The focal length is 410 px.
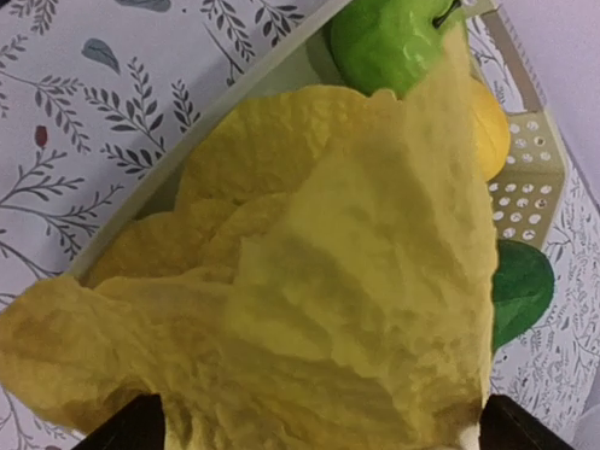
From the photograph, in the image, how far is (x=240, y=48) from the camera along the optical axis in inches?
8.30

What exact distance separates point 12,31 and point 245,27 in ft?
0.410

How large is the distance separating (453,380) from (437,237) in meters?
0.035

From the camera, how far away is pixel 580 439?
0.617 meters

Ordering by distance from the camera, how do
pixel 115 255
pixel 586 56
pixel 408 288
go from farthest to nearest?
pixel 586 56 → pixel 115 255 → pixel 408 288

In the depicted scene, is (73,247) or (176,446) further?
(73,247)

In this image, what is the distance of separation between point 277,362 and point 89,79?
0.524ft

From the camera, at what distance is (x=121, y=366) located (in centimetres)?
9.0

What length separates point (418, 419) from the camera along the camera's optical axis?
86 millimetres

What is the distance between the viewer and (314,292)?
0.082m

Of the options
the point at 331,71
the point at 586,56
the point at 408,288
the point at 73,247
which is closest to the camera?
the point at 408,288

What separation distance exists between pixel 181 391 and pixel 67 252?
114 millimetres

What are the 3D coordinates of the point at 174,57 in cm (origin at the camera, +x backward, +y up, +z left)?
(-19.1, 8.5, 6.5)

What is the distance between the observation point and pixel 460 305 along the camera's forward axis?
0.267ft

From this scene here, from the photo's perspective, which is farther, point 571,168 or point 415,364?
point 571,168

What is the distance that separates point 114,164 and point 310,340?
0.465 ft

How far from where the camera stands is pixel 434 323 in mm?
82

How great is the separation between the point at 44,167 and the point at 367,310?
15.9cm

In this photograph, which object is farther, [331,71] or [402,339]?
[331,71]

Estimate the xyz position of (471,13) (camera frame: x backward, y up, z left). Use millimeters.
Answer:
(-218, 132, -106)

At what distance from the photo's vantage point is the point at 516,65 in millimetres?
227

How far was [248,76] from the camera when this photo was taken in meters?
0.131

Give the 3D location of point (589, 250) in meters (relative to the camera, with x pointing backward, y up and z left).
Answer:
(-0.528, -0.043, -0.447)
